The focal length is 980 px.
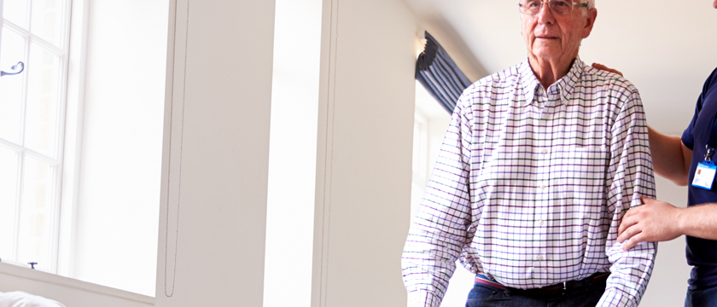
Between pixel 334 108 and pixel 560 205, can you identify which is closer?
pixel 560 205

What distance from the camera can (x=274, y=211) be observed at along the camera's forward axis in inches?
225

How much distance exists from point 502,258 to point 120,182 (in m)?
2.37

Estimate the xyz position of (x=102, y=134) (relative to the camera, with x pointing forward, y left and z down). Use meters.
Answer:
(4.19, 1.09, -0.08)

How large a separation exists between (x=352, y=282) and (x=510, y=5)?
243 cm

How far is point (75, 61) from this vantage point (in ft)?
13.9

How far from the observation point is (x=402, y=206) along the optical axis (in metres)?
7.23

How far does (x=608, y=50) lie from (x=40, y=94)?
5296 mm

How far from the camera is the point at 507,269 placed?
7.12ft

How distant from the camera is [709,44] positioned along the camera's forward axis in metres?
7.90

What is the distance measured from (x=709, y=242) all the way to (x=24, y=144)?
2749mm

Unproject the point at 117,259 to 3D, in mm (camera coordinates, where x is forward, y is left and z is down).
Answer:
(4113, 1014, 447)

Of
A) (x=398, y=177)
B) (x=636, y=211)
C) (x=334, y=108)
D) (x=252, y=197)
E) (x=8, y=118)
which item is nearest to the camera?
(x=636, y=211)

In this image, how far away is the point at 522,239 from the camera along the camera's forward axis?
2.16 metres

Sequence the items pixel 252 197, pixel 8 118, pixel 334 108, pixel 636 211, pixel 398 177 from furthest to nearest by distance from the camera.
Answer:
pixel 398 177 > pixel 334 108 > pixel 252 197 > pixel 8 118 > pixel 636 211

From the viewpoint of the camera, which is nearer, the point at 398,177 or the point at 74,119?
the point at 74,119

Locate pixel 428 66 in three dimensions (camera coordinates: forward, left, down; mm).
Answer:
(7546, -543, -667)

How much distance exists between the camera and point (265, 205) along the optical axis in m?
5.04

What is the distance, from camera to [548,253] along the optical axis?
6.98 ft

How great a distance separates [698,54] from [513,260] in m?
6.56

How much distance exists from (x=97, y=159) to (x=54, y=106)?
0.29m

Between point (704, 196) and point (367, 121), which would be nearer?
point (704, 196)

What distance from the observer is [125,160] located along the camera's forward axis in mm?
4142
